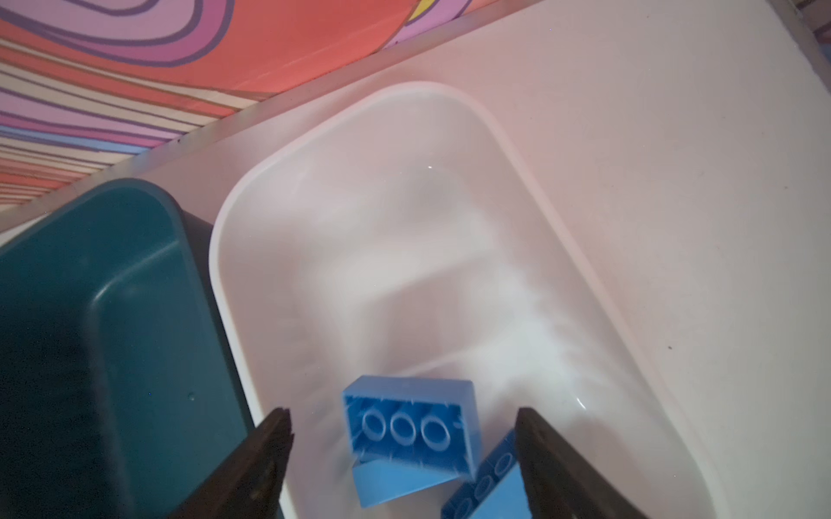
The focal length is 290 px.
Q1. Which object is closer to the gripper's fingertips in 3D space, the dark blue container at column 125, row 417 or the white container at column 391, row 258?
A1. white container

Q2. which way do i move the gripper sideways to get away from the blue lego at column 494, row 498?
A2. left

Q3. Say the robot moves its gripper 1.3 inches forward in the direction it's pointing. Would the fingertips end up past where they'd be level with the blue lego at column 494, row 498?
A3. Yes.

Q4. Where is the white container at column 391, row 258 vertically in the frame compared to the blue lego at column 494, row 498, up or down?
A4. up

